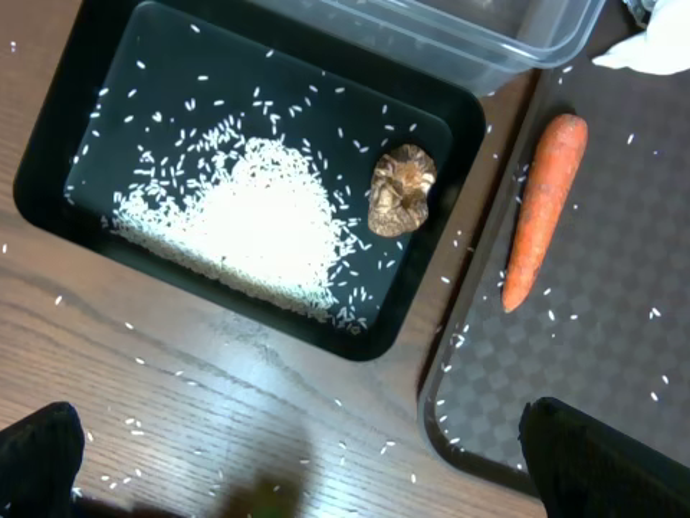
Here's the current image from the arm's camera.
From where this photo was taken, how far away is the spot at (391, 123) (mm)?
About 335 millimetres.

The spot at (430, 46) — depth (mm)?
The camera is 272 millimetres from the spot at (430, 46).

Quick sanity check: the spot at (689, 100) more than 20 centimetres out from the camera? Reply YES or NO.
YES

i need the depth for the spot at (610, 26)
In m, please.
Close to 0.340 metres.

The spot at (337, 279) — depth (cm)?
Its depth is about 33.7 centimetres.

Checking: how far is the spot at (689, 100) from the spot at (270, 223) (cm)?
About 30.3 centimetres, straight-line.

